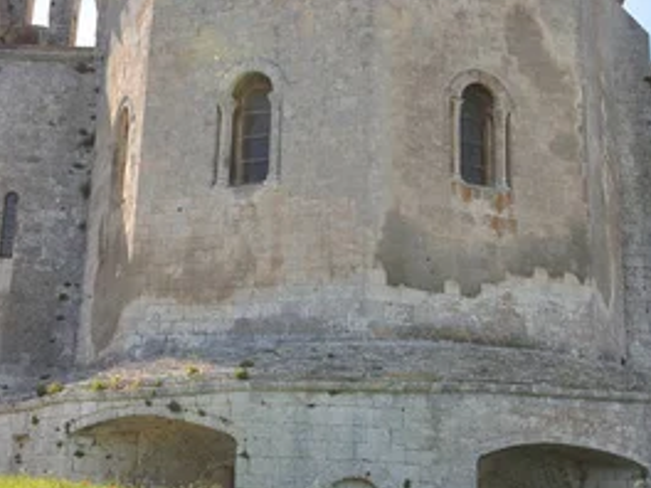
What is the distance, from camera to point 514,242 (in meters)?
17.0

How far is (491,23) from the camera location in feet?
58.4

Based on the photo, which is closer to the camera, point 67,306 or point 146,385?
point 146,385

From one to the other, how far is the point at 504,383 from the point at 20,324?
30.3 ft

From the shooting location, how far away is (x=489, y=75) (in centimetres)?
1751

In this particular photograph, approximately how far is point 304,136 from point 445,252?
8.14 feet

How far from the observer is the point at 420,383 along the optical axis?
1389cm

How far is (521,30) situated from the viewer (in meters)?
18.0

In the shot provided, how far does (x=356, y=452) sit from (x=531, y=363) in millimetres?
3147

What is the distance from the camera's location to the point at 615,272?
751 inches

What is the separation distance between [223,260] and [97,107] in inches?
225

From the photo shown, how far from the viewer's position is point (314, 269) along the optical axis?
16.3 metres

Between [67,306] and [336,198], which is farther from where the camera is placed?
[67,306]

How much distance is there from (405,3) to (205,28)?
117 inches

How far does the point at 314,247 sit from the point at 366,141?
159cm

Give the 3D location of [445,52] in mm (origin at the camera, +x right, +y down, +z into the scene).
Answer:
(1677, -2682, 17316)

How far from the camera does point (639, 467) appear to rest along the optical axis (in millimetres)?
14657

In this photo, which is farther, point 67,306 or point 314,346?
point 67,306

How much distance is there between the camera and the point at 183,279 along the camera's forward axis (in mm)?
17063

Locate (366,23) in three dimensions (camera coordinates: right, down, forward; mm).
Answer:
(561, -3043, 16959)

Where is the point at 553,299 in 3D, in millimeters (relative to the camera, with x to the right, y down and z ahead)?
(3100, 747, 17046)
